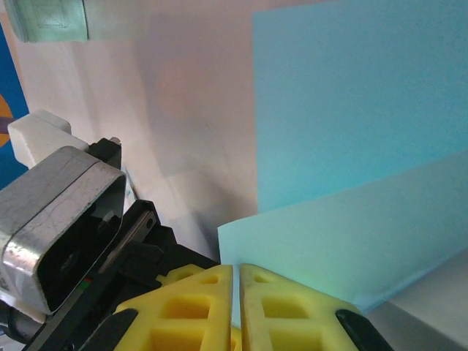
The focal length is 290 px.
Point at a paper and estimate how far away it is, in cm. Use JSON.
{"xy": [358, 244], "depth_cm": 7.6}
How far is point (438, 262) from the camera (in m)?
0.064
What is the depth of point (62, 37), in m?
0.426
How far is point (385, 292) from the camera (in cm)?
7.5
